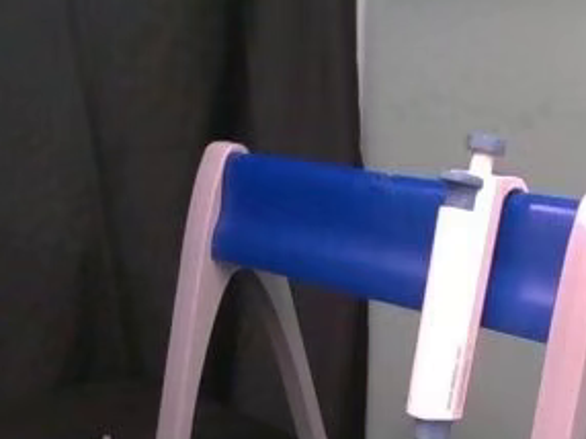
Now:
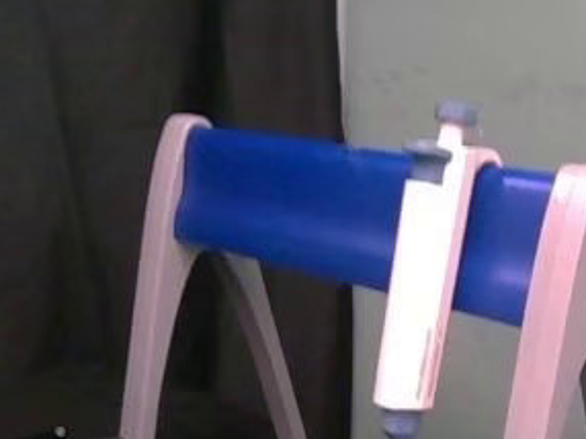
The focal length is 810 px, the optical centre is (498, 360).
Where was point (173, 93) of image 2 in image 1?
[199, 120]
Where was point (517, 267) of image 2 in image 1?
[541, 287]
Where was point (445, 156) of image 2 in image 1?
[477, 184]
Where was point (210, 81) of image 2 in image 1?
[234, 108]
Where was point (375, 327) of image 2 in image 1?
[397, 343]
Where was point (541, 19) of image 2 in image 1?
[555, 48]
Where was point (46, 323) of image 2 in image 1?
[75, 338]
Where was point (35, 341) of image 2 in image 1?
[65, 356]
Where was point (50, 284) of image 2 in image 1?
[80, 300]
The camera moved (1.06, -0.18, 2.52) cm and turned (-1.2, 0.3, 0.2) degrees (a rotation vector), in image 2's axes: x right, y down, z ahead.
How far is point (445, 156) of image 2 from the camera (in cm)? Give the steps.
Match in image 1: (477, 184)
Lens distortion: small
Without the rotation = (477, 184) rotated by (1.2, -0.3, -0.2) degrees = (472, 166)
Shift in x = 472 − 445 = 27 px
Pixels from centre = 472 − 498 = -26 px
Depth = (focal length × move right − pixels from centre × move ahead) ÷ shift = (810 × 1.06 − (-26) × 2.52) ÷ 27 = (858.6 − (-65.52)) ÷ 27 = 924.12 ÷ 27 = 34.2 cm
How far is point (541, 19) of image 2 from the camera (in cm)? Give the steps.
Match in image 1: (555, 48)
Lens distortion: small
Without the rotation = (555, 48) rotated by (1.2, -0.3, -0.2) degrees = (550, 28)
Shift in x = 550 − 541 = 9 px, too small to triangulate
Depth ≈ 77.7 cm
